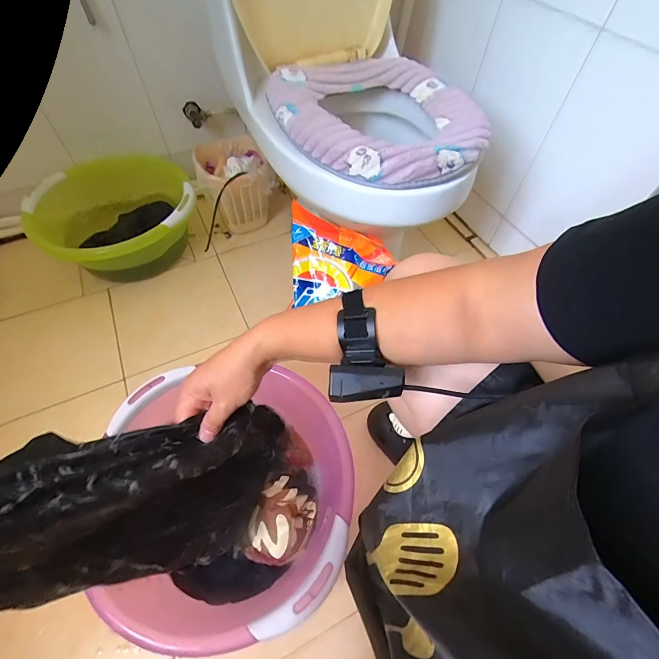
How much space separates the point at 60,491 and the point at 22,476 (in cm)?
2.8

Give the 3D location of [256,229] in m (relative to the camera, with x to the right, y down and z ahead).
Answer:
(-0.233, -0.319, 1.124)

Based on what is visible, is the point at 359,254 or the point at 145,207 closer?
the point at 359,254

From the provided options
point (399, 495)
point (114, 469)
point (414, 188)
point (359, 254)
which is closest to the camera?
point (399, 495)

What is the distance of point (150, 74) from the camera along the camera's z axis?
3.165 feet

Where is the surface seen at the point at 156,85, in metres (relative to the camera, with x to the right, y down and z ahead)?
(-0.481, -0.679, 0.983)

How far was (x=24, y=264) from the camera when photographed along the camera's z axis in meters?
1.003

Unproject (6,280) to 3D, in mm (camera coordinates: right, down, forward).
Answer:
(-893, -136, 975)

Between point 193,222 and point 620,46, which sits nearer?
point 620,46

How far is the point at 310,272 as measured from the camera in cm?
78.7

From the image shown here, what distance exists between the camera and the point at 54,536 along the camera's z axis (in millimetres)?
271

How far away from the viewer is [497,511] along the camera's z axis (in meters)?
0.210

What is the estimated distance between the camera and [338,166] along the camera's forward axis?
57.0 cm

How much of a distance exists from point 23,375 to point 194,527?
26.42 inches

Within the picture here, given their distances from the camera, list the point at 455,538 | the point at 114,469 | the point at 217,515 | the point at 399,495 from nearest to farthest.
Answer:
the point at 455,538, the point at 399,495, the point at 114,469, the point at 217,515

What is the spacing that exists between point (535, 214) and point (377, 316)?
2.855 feet

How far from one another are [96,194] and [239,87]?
0.563 m

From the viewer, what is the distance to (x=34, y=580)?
0.913 ft

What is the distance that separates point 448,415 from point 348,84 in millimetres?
725

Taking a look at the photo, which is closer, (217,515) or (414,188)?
(217,515)

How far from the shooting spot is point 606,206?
940 millimetres

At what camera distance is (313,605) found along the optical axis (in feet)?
1.450

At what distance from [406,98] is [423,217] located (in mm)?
365
